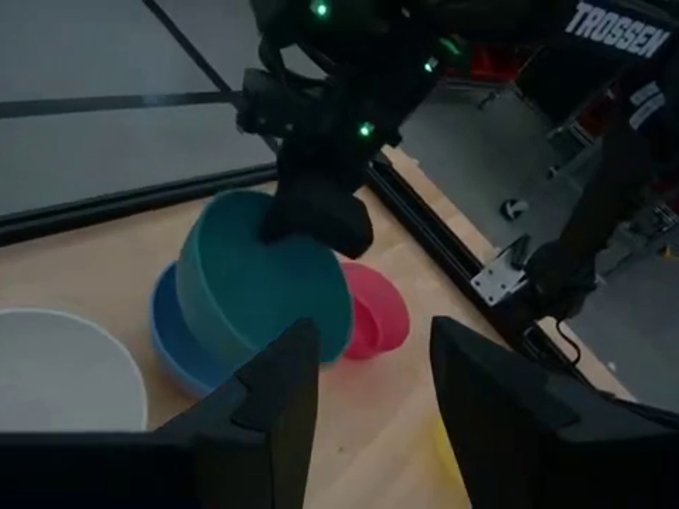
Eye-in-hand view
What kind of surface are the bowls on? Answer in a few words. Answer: A light wooden tabletop
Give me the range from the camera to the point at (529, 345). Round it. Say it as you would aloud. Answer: Seventy centimetres
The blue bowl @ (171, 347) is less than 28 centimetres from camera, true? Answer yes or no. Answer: No
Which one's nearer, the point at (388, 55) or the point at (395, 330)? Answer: The point at (388, 55)
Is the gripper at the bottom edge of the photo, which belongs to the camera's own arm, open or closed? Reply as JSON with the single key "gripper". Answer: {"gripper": "open"}
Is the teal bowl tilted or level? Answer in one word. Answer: Tilted
